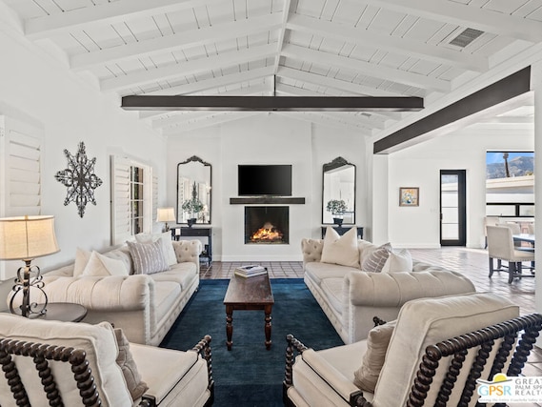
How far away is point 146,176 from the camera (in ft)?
18.6

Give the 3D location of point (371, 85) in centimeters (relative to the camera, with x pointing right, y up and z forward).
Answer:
(153, 180, 478)

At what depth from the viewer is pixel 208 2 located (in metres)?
2.67

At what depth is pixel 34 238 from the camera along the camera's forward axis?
1.89 m

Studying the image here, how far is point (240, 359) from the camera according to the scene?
259 centimetres

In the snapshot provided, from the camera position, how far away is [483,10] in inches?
106

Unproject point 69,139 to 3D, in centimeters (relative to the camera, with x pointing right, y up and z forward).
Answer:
(-214, 67, 318)

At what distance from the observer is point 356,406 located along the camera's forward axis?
49.6 inches

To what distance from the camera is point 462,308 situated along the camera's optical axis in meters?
1.18

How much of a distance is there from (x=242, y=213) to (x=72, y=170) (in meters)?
3.94

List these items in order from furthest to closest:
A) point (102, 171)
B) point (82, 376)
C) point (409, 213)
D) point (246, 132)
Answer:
point (409, 213) > point (246, 132) > point (102, 171) > point (82, 376)

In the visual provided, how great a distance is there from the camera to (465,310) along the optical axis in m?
1.18

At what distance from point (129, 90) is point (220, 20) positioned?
1.86 m

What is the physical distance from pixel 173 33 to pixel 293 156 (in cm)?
406

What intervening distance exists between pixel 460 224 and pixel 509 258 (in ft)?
13.1

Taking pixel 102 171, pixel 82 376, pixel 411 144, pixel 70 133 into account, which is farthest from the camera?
pixel 411 144

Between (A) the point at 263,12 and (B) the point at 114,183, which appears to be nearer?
(A) the point at 263,12

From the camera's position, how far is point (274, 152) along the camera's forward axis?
6868 millimetres

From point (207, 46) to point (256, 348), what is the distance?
342 centimetres

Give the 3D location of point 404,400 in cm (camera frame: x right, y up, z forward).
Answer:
(47, -70, 112)

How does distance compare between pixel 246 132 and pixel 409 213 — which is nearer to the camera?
pixel 246 132

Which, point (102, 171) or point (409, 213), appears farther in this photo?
point (409, 213)

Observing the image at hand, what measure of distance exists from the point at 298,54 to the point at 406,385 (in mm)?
3964
